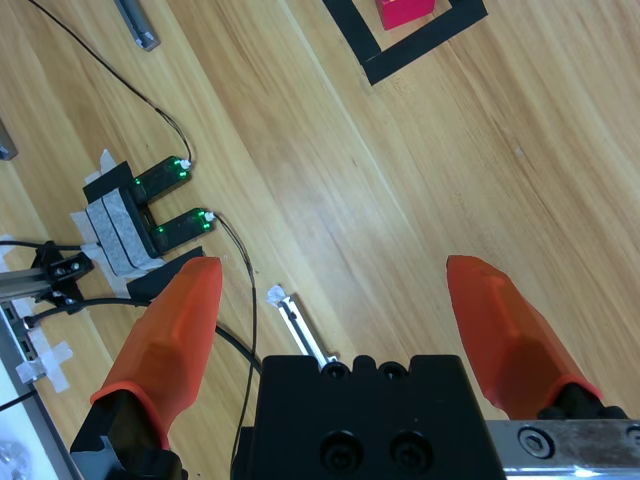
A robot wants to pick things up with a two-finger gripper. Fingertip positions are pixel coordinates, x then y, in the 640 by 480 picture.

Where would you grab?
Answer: [[136, 171], [178, 258]]

